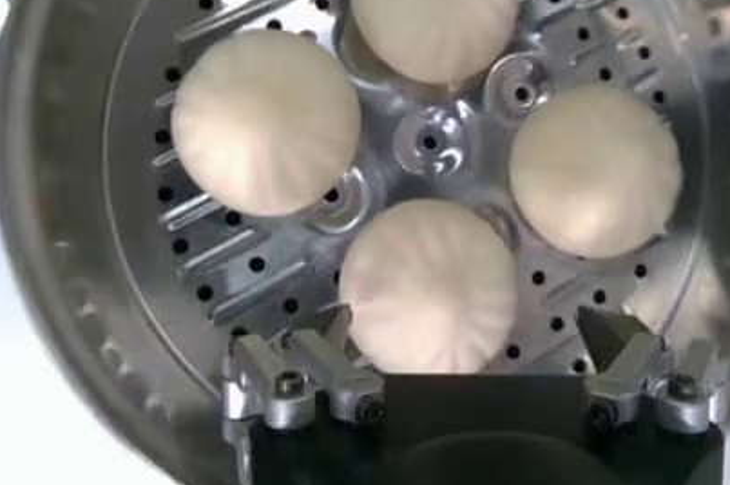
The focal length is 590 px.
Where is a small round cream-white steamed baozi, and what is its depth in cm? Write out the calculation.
Position in the image: (268, 118)
Edge pixels: (201, 186), (331, 57)
Span in pixels = sqrt((331 - 201)^2 + (186 - 57)^2) = 183 px
Real span ≈ 7.2 cm
Depth = focal length * real span / span in pixels = 590 * 7.2 / 183 = 23.2 cm
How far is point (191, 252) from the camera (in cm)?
25.7
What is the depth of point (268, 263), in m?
0.262
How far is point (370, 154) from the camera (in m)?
0.273
